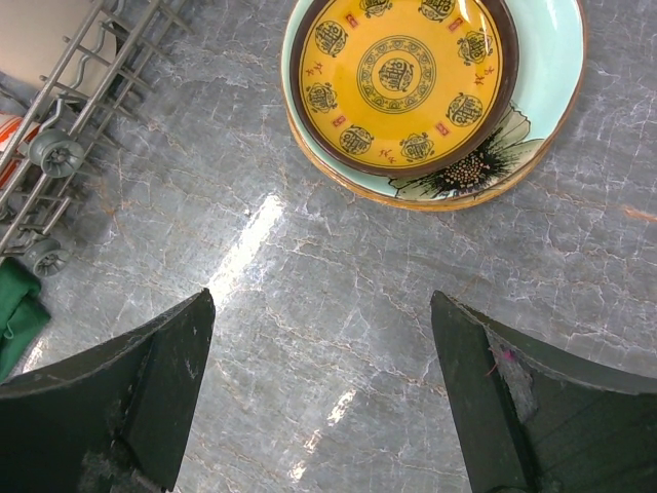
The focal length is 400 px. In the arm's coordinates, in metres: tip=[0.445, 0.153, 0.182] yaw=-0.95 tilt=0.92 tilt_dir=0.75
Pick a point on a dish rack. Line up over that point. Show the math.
Dish rack: at (63, 112)
Spot straight below the gripper: (359, 282)
Gap right in the picture ≈ -0.210 m
Gap up in the picture ≈ 0.126 m
Picture right, in the arm's axes = (cos(yaw), sin(yaw)) = (cos(-0.95), sin(-0.95)) = (0.582, -0.813)
Picture up, in the arm's axes = (-sin(yaw), cos(yaw)) = (0.813, 0.582)
Move = gap right · picture right + gap up · picture up = -0.210 · (0.582, -0.813) + 0.126 · (0.813, 0.582) = (-0.020, 0.244) m
Target = tip + move = (0.445, 0.153) + (-0.020, 0.244) = (0.425, 0.397) m
Distance to move = √((-0.020)² + 0.244²) = 0.245 m
Lined up before moving (within 0.02 m)? 0.245 ≥ 0.02, so no
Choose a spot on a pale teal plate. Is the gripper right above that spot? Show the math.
Pale teal plate: at (550, 26)
Spot straight below the gripper: (359, 282)
Gap right in the picture ≈ 0.129 m
Gap up in the picture ≈ 0.167 m
Picture right, in the arm's axes = (cos(yaw), sin(yaw)) = (cos(-0.95), sin(-0.95)) = (0.582, -0.813)
Picture up, in the arm's axes = (-sin(yaw), cos(yaw)) = (0.813, 0.582)
Move = gap right · picture right + gap up · picture up = 0.129 · (0.582, -0.813) + 0.167 · (0.813, 0.582) = (0.211, -0.008) m
Target = tip + move = (0.445, 0.153) + (0.211, -0.008) = (0.656, 0.145) m
Distance to move = √(0.211² + (-0.008)²) = 0.211 m
Lined up (within 0.02 m)? 0.211 ≥ 0.02, so no
